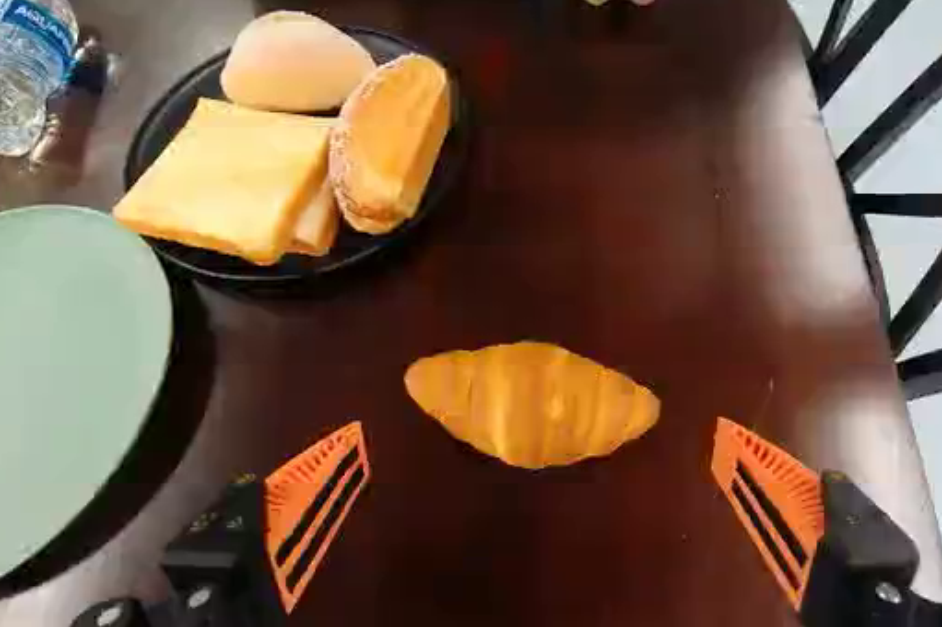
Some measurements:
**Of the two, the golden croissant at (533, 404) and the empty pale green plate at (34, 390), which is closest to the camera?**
It's the golden croissant.

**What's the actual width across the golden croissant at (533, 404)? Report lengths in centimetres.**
6.6 cm or so.

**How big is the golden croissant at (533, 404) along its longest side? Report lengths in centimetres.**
It comes to about 12.5 cm.

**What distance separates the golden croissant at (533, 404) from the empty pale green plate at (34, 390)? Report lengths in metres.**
Estimated: 0.309 m.

